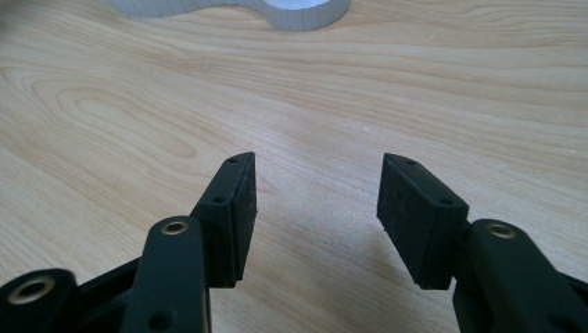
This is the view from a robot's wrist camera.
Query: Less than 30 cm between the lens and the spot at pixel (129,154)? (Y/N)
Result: Y
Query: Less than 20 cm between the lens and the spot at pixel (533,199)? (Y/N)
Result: Y
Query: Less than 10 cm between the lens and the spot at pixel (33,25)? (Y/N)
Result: N
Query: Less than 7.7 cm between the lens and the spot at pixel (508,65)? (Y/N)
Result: N
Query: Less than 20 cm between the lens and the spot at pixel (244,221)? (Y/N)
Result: Y
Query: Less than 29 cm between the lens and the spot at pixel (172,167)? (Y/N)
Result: Y
